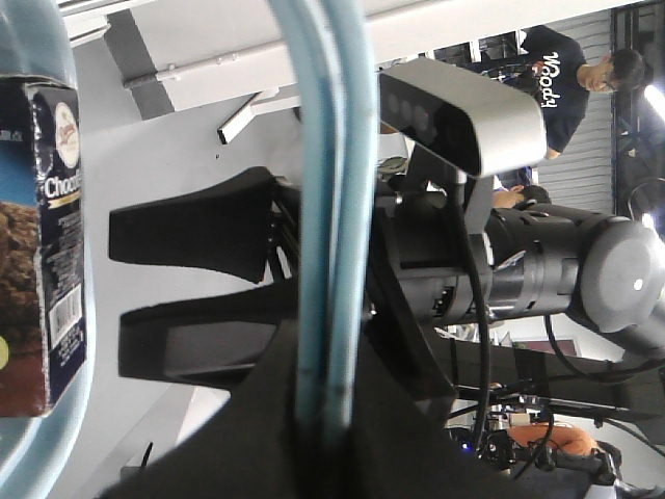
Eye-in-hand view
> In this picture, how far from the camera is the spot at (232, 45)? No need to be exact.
Roughly 128 cm.
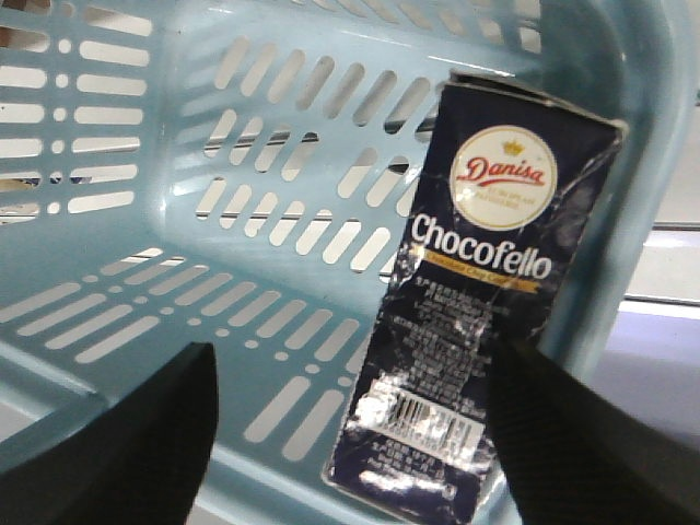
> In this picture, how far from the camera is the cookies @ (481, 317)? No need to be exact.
Roughly 13 cm.
